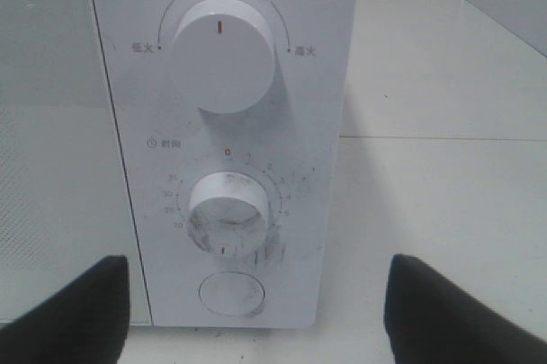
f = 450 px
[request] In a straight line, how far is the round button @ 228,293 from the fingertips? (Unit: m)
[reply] About 0.129 m.
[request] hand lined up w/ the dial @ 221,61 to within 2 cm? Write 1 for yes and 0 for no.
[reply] 0
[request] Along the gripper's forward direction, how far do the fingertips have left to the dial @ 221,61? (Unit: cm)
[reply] 5.5 cm along the approach axis.
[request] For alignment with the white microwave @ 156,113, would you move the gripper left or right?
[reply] Going by the photo, left.
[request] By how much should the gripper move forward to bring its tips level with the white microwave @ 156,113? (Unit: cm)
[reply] About 7.9 cm, forward only.
